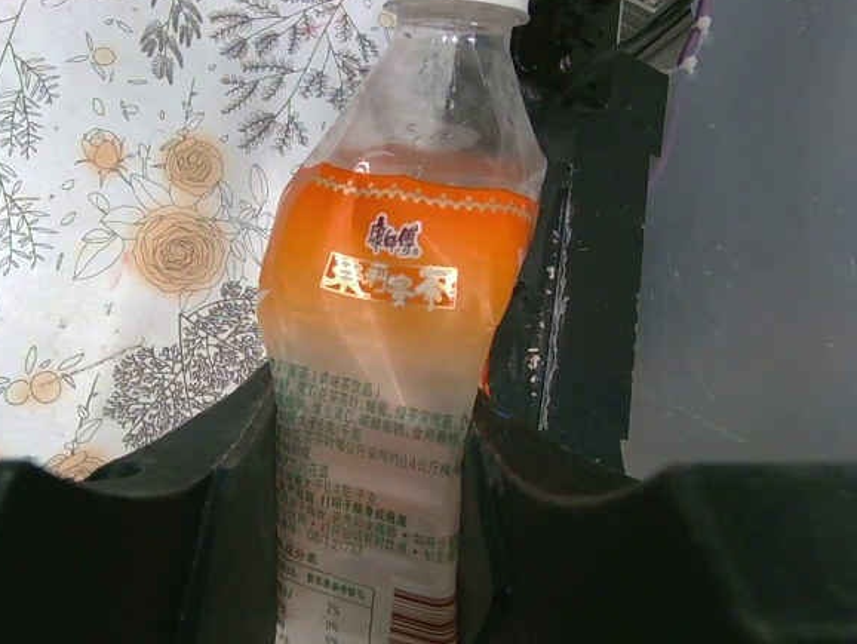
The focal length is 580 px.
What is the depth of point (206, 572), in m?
0.063
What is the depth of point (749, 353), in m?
0.360
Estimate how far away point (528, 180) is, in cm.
10.8
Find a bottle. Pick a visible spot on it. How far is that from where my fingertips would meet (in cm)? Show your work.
Where the fingertips would meet: at (365, 363), depth ~ 14.9 cm
Bottle: at (407, 217), depth ~ 9.8 cm
Forward = object depth - fingertip depth = 9.8 - 14.9 = -5.1 cm
Right of the fingertips ~ 0.7 cm
Down from the fingertips ~ -3.1 cm
Total distance = sqrt(forward**2 + right**2 + down**2) = sqrt((-5.1)**2 + 0.7**2 + (-3.1)**2) = 6.0 cm
